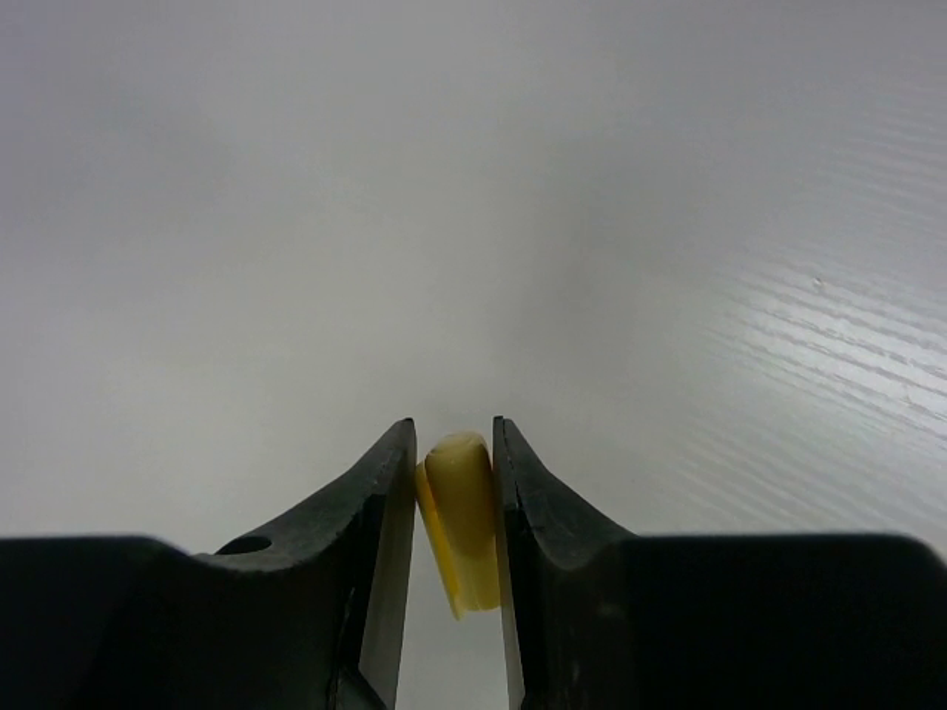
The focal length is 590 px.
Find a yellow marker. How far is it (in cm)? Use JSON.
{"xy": [455, 474], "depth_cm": 12.5}
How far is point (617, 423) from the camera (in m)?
0.195
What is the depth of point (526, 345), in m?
0.208
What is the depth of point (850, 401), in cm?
17.4
